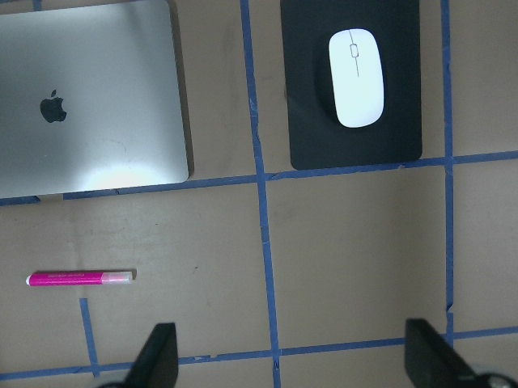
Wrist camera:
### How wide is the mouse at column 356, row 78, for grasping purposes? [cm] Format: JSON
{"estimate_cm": 5.9}

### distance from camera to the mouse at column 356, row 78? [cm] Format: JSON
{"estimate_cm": 43.6}

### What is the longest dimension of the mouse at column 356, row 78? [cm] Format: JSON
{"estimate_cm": 11.2}

